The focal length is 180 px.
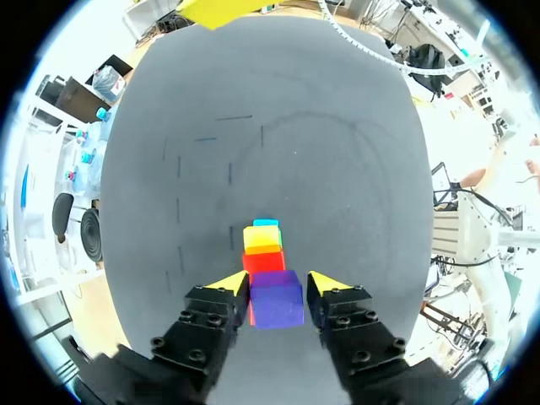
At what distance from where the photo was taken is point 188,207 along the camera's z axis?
238 mm

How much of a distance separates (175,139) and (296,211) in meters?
0.23

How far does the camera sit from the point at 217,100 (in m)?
0.25

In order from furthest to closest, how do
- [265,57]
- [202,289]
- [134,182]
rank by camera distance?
[265,57], [134,182], [202,289]

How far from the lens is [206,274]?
0.769ft

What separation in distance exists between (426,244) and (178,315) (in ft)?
1.58

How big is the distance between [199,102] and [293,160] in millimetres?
192

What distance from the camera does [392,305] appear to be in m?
0.25

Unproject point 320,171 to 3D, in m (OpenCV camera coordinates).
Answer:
(0.061, -0.050, 0.250)

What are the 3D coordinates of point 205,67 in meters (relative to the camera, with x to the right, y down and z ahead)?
(-0.143, -0.273, 0.249)

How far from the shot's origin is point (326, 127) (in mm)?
254

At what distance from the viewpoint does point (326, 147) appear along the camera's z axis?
0.25 metres

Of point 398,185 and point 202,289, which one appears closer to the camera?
point 202,289

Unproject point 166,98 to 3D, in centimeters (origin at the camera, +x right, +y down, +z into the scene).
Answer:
(-21.2, -20.6, 24.2)

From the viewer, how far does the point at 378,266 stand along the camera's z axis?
24.9cm

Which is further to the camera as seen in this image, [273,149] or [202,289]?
[273,149]

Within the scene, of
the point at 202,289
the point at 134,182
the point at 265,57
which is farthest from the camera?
the point at 265,57

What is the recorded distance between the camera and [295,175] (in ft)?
0.81

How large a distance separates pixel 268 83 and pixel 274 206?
212 mm

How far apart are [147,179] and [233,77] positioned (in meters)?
0.23

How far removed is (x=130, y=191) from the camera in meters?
0.23

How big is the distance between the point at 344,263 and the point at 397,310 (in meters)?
0.18

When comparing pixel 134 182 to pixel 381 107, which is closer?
pixel 134 182
